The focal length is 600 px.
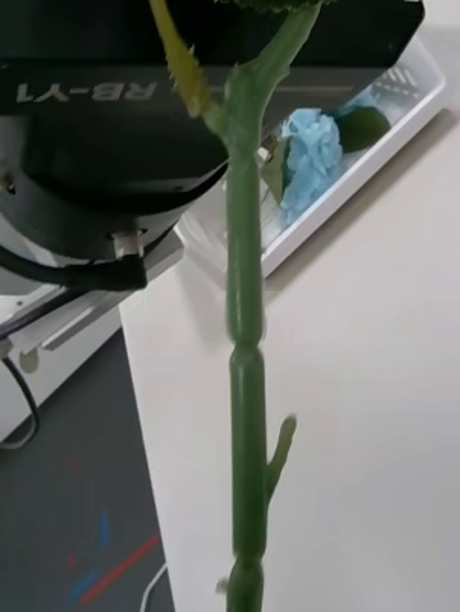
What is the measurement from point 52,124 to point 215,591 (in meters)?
0.460

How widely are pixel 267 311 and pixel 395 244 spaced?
6.54 inches

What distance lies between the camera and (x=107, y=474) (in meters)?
2.159

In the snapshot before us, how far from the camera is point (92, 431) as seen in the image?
2.408m

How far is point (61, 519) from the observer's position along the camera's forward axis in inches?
85.81

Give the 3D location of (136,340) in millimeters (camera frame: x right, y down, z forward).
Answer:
(-137, 49, 883)

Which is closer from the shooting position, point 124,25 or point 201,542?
point 124,25

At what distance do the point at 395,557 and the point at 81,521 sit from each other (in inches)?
73.92

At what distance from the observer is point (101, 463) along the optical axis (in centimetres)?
222.4

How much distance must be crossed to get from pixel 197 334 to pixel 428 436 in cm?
37.8

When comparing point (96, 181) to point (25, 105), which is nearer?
point (25, 105)

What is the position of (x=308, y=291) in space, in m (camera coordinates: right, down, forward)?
(0.085, -0.017, 0.660)

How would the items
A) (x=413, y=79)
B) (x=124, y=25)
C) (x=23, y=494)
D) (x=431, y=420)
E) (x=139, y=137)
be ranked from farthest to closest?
(x=23, y=494) → (x=413, y=79) → (x=431, y=420) → (x=139, y=137) → (x=124, y=25)

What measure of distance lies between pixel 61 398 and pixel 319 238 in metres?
2.328

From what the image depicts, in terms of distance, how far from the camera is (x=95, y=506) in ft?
6.851

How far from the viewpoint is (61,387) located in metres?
2.876

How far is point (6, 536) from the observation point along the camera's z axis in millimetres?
2382

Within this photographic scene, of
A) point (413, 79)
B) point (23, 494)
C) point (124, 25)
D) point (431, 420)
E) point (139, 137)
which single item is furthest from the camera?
point (23, 494)

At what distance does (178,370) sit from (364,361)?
0.280 meters

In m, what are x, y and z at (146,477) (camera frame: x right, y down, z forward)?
(-0.269, 0.547, 1.982)

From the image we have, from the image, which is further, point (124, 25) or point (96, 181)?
point (96, 181)

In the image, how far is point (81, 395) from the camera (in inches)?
105.12

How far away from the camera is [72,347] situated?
2.790 m
